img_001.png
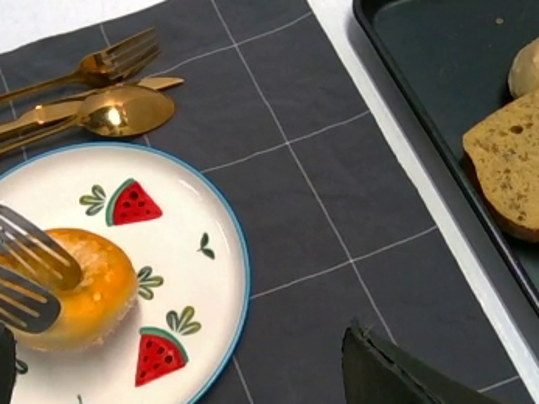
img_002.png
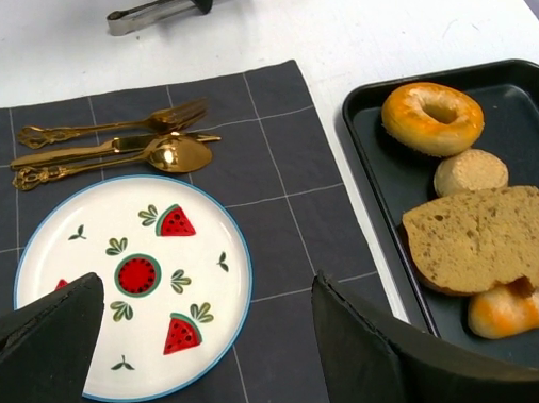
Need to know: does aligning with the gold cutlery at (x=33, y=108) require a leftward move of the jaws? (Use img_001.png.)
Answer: yes
